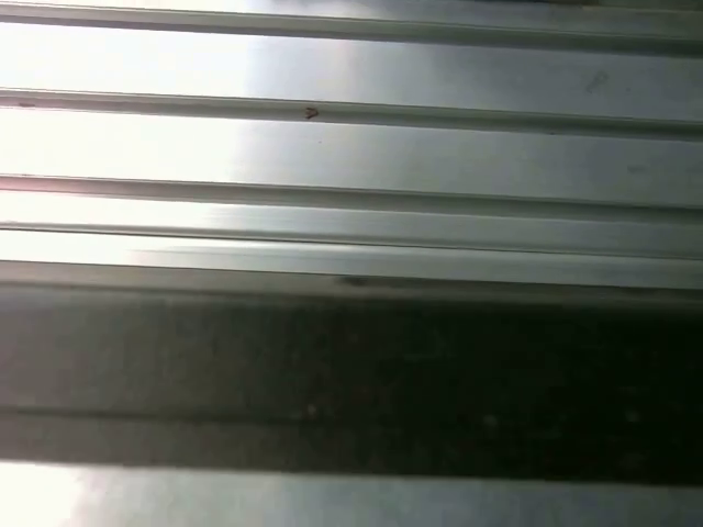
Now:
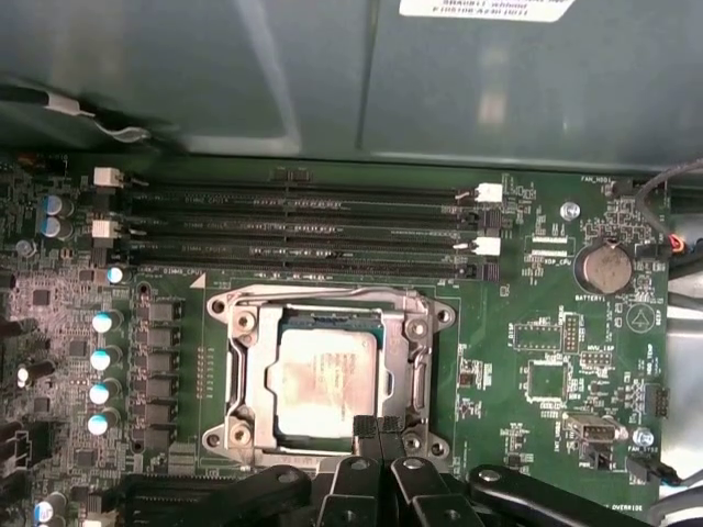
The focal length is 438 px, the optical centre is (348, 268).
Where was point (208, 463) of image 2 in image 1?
out of view
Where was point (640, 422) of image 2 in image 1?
out of view
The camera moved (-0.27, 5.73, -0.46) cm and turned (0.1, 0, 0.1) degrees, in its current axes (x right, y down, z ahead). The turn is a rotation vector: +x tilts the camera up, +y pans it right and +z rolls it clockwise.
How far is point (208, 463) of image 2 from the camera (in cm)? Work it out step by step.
In image 1: out of view, so can't triangulate
Depth by eye ~ 18.1 cm
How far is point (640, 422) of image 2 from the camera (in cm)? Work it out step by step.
In image 1: out of view, so can't triangulate
Depth by eye ~ 18.4 cm
